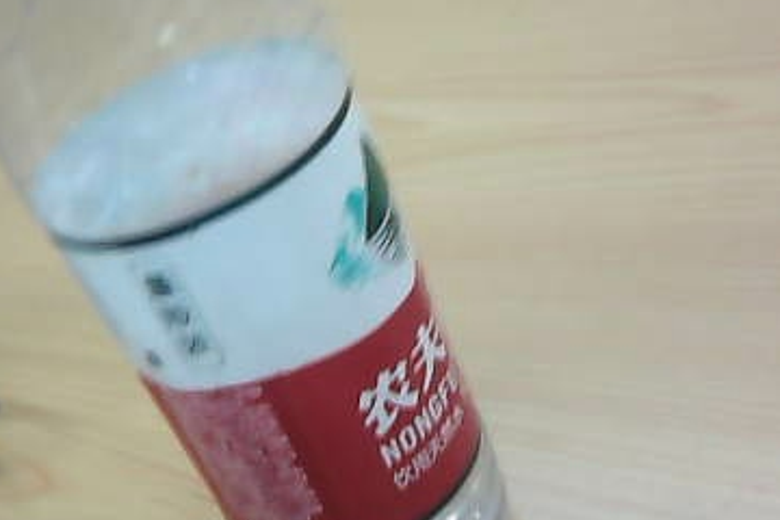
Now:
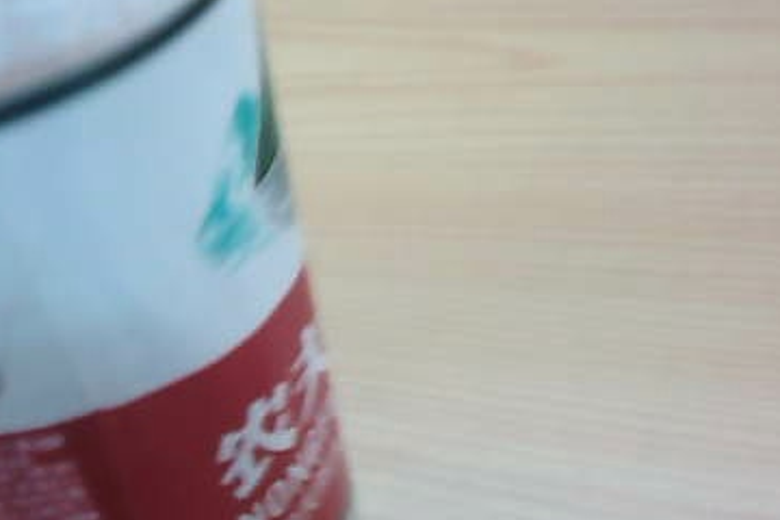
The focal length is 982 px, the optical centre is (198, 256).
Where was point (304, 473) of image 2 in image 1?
[429, 423]
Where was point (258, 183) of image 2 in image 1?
[369, 238]
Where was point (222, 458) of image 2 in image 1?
[363, 407]
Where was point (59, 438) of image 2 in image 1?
[259, 389]
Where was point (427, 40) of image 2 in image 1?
[617, 93]
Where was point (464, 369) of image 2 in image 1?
[612, 371]
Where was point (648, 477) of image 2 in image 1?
[752, 453]
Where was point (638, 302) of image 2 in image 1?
[769, 315]
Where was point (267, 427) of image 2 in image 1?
[394, 389]
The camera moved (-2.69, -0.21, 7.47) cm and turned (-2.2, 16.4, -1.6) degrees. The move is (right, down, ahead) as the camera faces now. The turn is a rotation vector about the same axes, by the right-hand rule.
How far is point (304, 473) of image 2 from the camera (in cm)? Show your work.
Match in image 1: (429, 423)
Lens distortion: small
Without the rotation = (429, 423) rotated by (2.2, -16.4, 1.6) degrees = (139, 383)
Shift in x = 139 - 304 = -165 px
Pixels from centre = 139 - 198 = -59 px
Depth = (focal length * move right - pixels from centre * move ahead) / shift = (982 * (-2.69) - (-59) * 7.47) / (-165) = (-2641.58 - (-440.73)) / (-165) = -2200.85 / (-165) = 13.3 cm
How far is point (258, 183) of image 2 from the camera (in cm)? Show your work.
Match in image 1: (369, 238)
Lens distortion: small
Without the rotation = (369, 238) rotated by (2.2, -16.4, 1.6) degrees = (87, 201)
Shift in x = 87 - 258 = -171 px
Pixels from centre = 87 - 198 = -111 px
Depth = (focal length * move right - pixels from centre * move ahead) / shift = (982 * (-2.69) - (-111) * 7.47) / (-171) = (-2641.58 - (-829.17)) / (-171) = -1812.41 / (-171) = 10.6 cm
